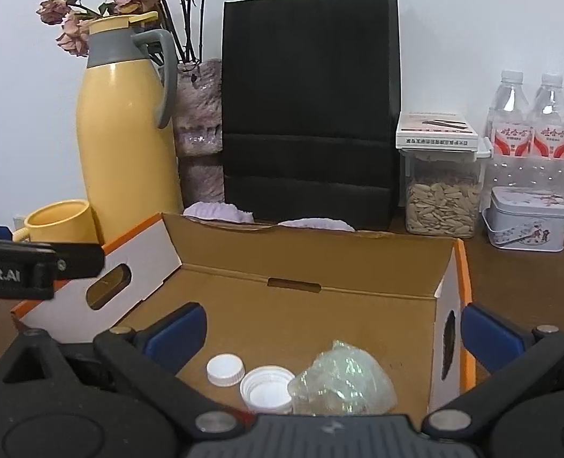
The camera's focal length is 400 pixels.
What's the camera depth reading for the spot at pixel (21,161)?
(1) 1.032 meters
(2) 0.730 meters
(1) 1.032 meters
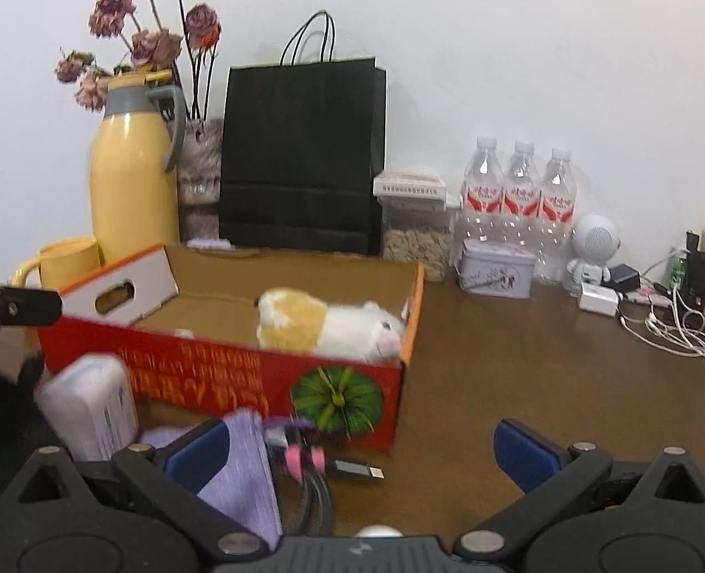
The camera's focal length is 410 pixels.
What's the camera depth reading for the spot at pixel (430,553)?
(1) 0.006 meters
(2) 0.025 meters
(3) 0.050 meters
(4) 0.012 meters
(3) 0.050 meters
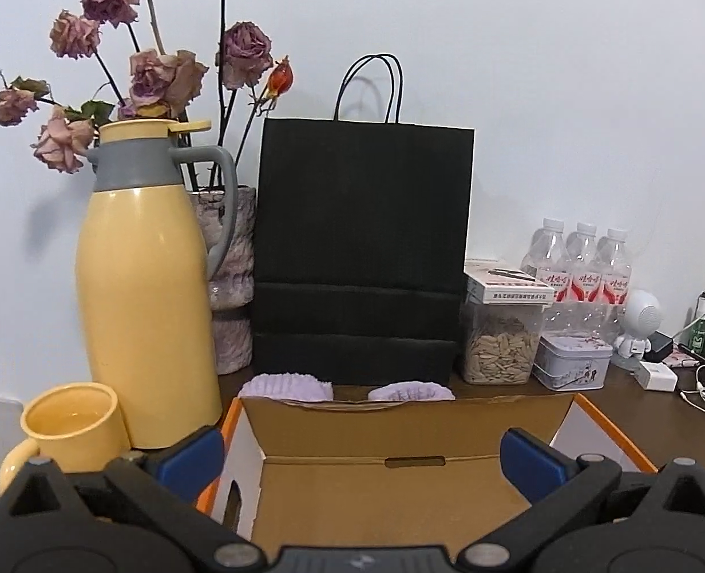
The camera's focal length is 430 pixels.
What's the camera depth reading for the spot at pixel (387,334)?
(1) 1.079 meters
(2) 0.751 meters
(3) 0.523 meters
(3) 0.523 meters
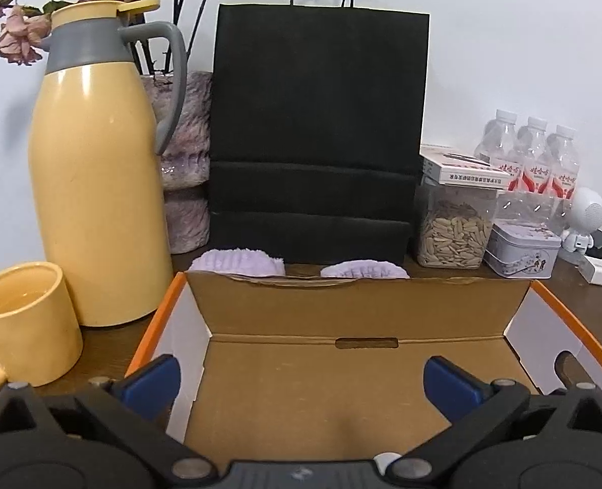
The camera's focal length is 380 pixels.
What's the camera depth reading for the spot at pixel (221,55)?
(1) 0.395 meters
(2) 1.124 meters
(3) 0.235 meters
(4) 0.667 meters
(1) 0.395 meters
